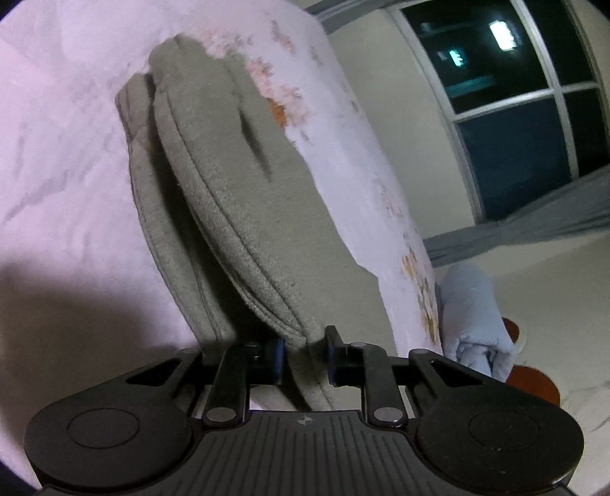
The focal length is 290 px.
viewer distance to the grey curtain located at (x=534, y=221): 55.5 in.
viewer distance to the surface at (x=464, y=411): 2.2 in.
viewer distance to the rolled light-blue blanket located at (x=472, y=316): 39.6 in.
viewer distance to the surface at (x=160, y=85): 4.4 in.
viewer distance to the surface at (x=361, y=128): 32.4 in.
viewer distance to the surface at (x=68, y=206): 3.5 in.
